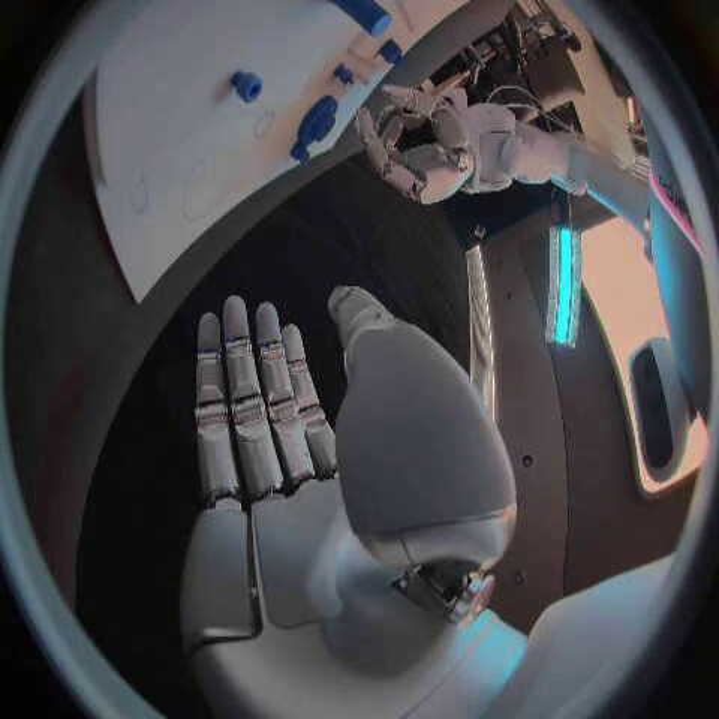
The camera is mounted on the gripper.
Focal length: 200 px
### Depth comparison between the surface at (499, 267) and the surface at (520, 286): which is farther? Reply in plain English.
The farther one is the surface at (499, 267).

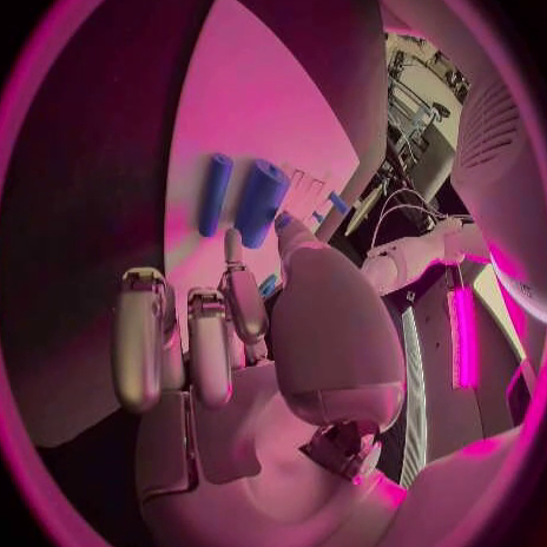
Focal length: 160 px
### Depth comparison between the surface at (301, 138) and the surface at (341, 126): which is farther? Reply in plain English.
The farther one is the surface at (341, 126).

